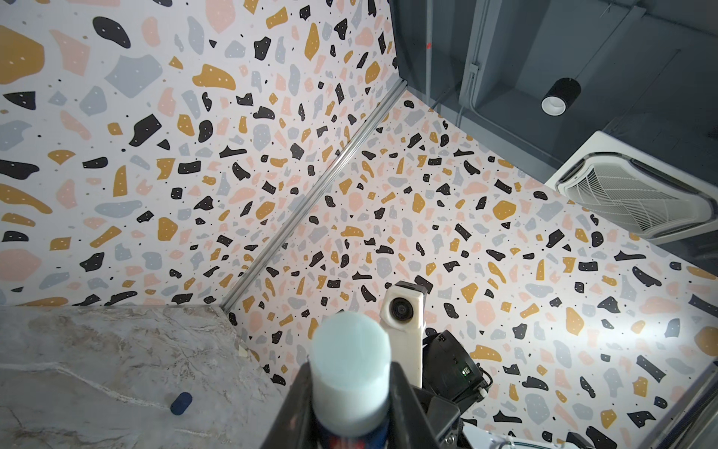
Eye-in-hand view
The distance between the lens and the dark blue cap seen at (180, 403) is 0.455 metres.
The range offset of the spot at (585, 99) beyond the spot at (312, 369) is 2.105 metres.
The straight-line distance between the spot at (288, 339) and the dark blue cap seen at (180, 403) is 0.358 metres.
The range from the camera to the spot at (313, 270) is 0.828 metres.
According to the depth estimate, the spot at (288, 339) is 0.797 metres from the camera.
